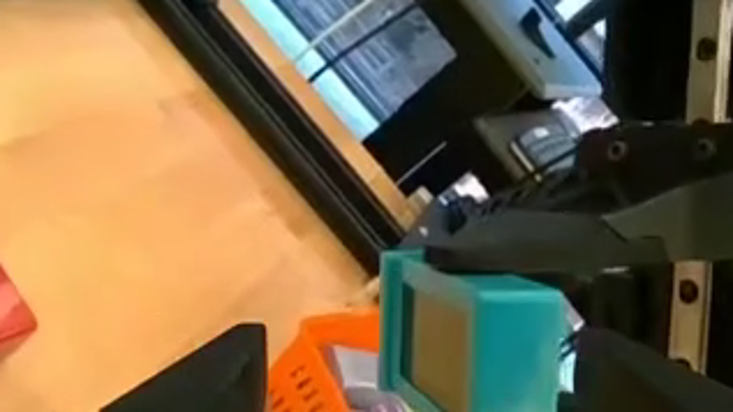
point (220,362) distance to camera: 89 mm
dist point (482,17) to point (54,68): 602 mm
viewer distance to point (255,181): 559 mm
Distance (point (220,362), point (348,378)): 315 mm
measured depth of point (348,378): 396 mm
point (239,174) camera depth: 546 mm
